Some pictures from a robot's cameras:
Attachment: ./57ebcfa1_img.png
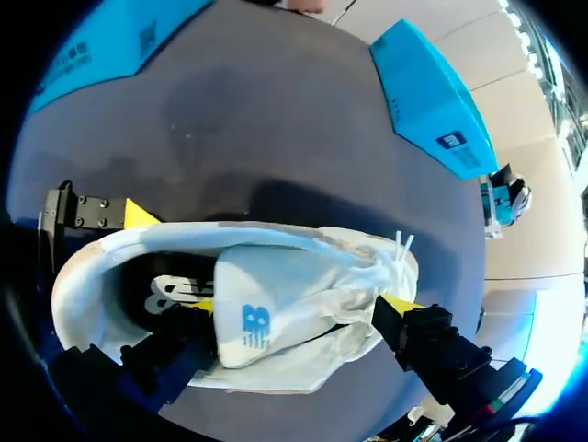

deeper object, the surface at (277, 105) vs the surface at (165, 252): the surface at (277, 105)
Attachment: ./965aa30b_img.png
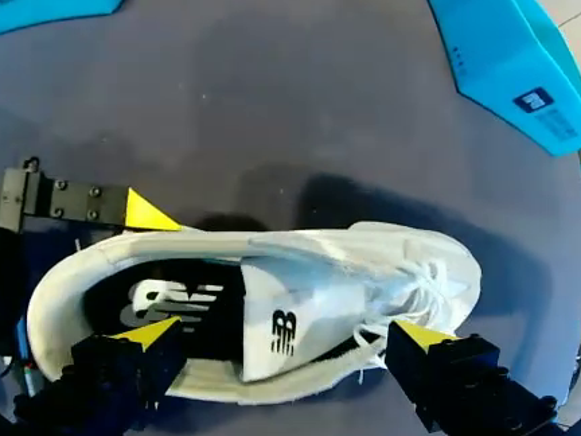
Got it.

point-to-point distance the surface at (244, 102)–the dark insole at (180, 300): 154 millimeters
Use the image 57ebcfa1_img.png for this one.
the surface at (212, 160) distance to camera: 156 millimeters
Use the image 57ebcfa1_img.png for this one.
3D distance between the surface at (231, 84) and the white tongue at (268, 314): 232 millimeters
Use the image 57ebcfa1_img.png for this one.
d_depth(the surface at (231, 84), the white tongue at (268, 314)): 88 millimeters
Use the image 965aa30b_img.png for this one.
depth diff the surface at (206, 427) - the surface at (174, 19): -33 millimeters
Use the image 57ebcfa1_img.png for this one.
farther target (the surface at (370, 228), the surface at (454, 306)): the surface at (454, 306)
